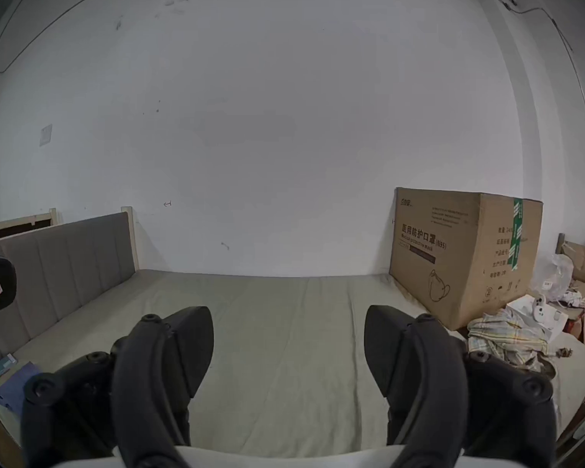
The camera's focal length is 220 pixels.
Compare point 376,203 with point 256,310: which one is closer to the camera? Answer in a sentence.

Pretty sure it's point 256,310.

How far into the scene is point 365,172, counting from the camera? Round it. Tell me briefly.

Looks like 107 centimetres.

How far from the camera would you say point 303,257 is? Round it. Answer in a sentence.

The camera is 115 centimetres from point 303,257.

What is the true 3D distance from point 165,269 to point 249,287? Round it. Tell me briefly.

Straight line: 56 centimetres.

